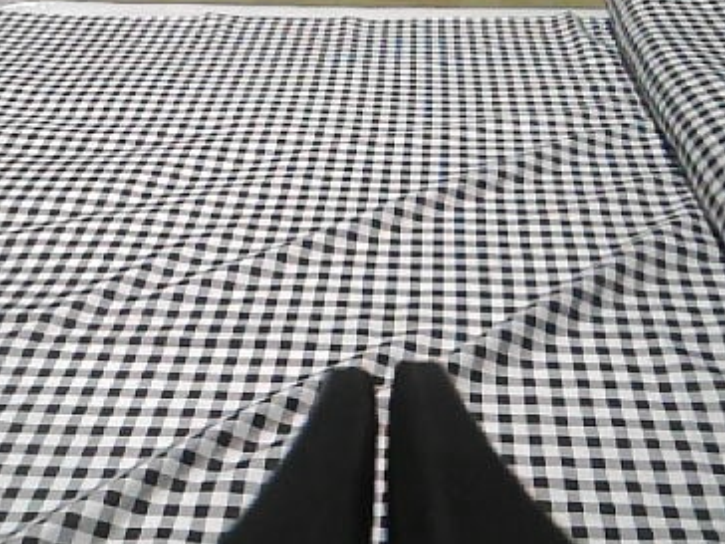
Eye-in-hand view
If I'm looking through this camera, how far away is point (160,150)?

111.7 centimeters.

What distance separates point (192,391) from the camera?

78.2 centimeters.

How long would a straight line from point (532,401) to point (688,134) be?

40.2 centimeters.

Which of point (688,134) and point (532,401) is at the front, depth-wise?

Point (532,401).

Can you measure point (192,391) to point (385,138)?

45.4 centimeters.

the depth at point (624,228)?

94.8 centimeters.

